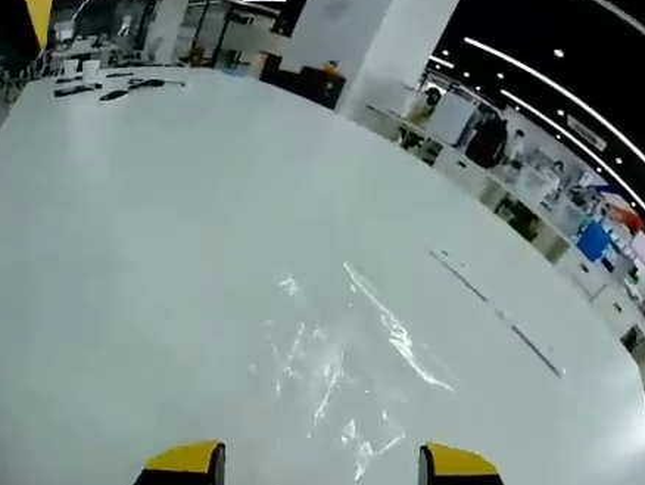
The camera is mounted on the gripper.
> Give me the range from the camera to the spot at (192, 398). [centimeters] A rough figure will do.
16 centimeters
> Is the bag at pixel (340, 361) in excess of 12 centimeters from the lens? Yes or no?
Yes
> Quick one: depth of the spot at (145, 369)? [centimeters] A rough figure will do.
17 centimeters
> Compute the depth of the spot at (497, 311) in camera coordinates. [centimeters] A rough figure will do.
40 centimeters
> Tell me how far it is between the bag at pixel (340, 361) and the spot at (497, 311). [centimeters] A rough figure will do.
29 centimeters
